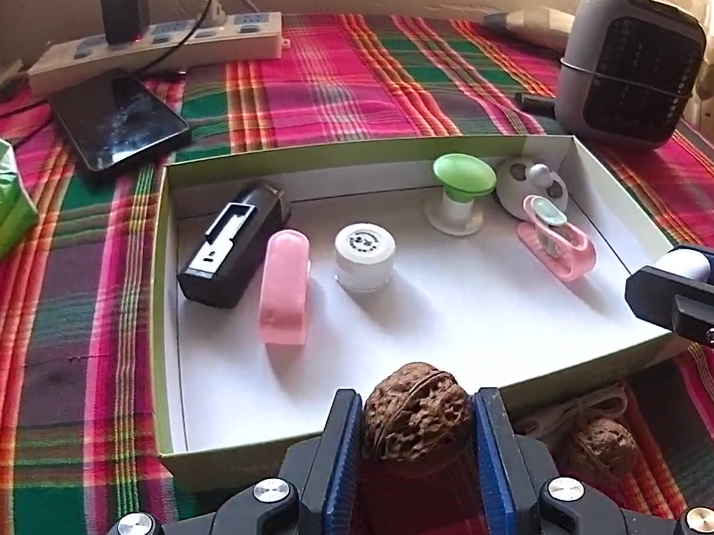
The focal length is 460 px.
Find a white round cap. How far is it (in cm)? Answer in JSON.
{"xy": [365, 256], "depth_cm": 19.6}
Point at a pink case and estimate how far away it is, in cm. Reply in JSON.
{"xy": [284, 297], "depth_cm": 17.1}
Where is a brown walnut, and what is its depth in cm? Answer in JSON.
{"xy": [415, 418], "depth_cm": 10.8}
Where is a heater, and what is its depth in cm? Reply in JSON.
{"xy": [630, 84], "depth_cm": 30.3}
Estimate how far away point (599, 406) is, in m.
0.185
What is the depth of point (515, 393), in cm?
15.2
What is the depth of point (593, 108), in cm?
31.8
